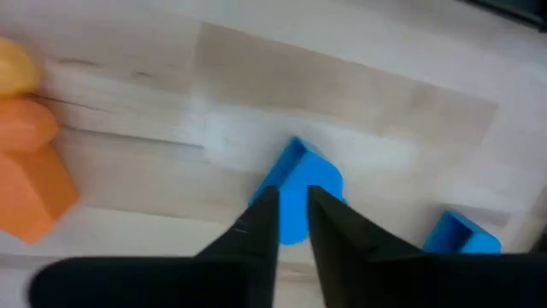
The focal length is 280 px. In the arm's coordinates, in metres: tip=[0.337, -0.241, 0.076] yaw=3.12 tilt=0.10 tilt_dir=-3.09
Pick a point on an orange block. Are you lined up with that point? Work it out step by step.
Orange block: at (31, 171)
Where the gripper would land: (275, 136)
Error right in the image ~ -0.134 m
Error up in the image ~ -0.005 m
Image right, in the arm's axes = (cos(yaw), sin(yaw)) = (cos(3.12), sin(3.12)) = (-1.000, 0.022)
Image up, in the arm's axes = (-sin(yaw), cos(yaw)) = (-0.022, -1.000)
Move = error right * image right + error up * image up = -0.134 * (-1.000, 0.022) + (-0.005) * (-0.022, -1.000) = (0.134, 0.002) m
New position = tip + move = (0.337, -0.241) + (0.134, 0.002) = (0.471, -0.239) m
Length of the move = sqrt(0.134**2 + 0.002**2) = 0.134 m
Lined up (within 0.02 m)? 0.134 >= 0.02, so no
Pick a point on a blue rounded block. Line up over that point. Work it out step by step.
Blue rounded block: at (298, 167)
Where the gripper would land: (275, 136)
Error right in the image ~ 0.010 m
Error up in the image ~ -0.011 m
Image right, in the arm's axes = (cos(yaw), sin(yaw)) = (cos(3.12), sin(3.12)) = (-1.000, 0.022)
Image up, in the arm's axes = (-sin(yaw), cos(yaw)) = (-0.022, -1.000)
Move = error right * image right + error up * image up = 0.010 * (-1.000, 0.022) + (-0.011) * (-0.022, -1.000) = (-0.010, 0.011) m
New position = tip + move = (0.337, -0.241) + (-0.010, 0.011) = (0.327, -0.230) m
Length of the move = sqrt((-0.010)**2 + 0.011**2) = 0.015 m
Lined up before moving (within 0.02 m)? 0.015 < 0.02, so yes
